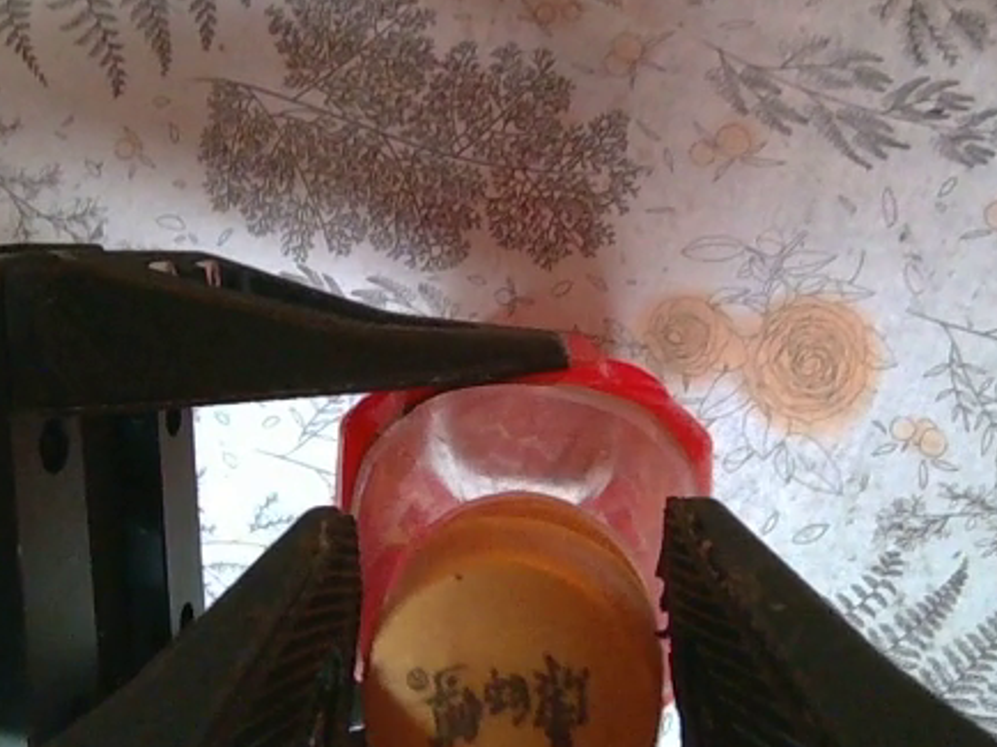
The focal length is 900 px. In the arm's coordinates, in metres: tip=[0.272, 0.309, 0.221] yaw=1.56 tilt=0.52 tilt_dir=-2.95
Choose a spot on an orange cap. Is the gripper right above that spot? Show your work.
Orange cap: at (508, 665)
Where the gripper would land: (511, 547)
Error right in the image: about 0.001 m
Error up in the image: about -0.007 m
Image right, in the arm's axes = (cos(yaw), sin(yaw)) = (cos(1.56), sin(1.56)) = (0.011, 1.000)
Image up, in the arm's axes = (-sin(yaw), cos(yaw)) = (-1.000, 0.011)
Move = error right * image right + error up * image up = 0.001 * (0.011, 1.000) + (-0.007) * (-1.000, 0.011) = (0.007, 0.001) m
New position = tip + move = (0.272, 0.309) + (0.007, 0.001) = (0.279, 0.310) m
Length of the move = sqrt(0.007^2 + 0.001^2) = 0.007 m
Lined up (within 0.02 m)? 0.007 < 0.02, so yes
